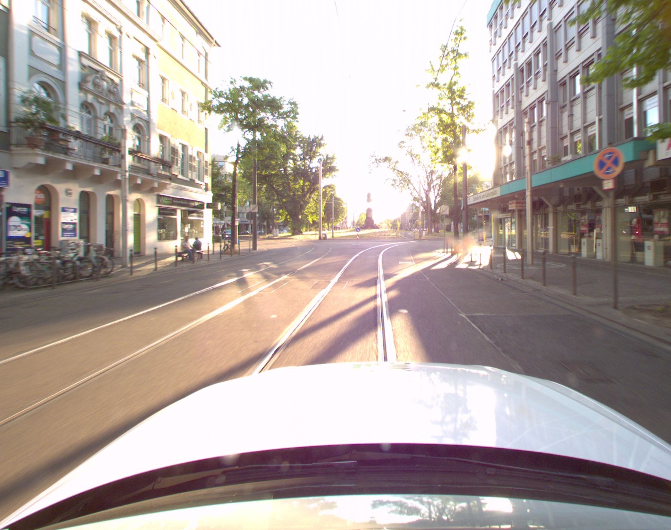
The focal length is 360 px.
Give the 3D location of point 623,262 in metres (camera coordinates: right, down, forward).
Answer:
(11.24, -0.06, 12.74)

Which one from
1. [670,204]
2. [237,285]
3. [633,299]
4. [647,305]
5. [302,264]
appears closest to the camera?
[647,305]

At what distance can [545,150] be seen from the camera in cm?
1924

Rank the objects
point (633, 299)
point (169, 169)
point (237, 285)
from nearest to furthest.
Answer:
point (633, 299), point (237, 285), point (169, 169)

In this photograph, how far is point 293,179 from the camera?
58.0 metres

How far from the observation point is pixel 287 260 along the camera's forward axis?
1890 cm

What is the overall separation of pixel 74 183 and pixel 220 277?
1019 centimetres

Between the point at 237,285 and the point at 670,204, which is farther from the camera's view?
the point at 670,204

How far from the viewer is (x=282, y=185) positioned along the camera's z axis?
217 feet

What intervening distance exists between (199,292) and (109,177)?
1288 cm

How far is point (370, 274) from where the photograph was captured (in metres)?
12.3

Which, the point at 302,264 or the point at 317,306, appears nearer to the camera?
the point at 317,306

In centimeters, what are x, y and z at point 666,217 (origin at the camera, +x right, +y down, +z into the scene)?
(1670, -229, 1600)

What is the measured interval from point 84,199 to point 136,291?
11688mm

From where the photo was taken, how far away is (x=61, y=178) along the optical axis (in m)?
16.6

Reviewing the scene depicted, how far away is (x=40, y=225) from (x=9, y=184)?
8.61 ft

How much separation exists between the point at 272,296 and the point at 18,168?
12.7 metres

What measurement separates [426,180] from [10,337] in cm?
6395

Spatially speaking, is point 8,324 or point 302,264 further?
point 302,264

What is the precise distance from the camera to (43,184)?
15826mm

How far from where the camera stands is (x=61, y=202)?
1672cm

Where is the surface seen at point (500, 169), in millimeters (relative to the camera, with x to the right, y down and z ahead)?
(13194, -7485, 26509)

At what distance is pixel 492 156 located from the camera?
2654 centimetres
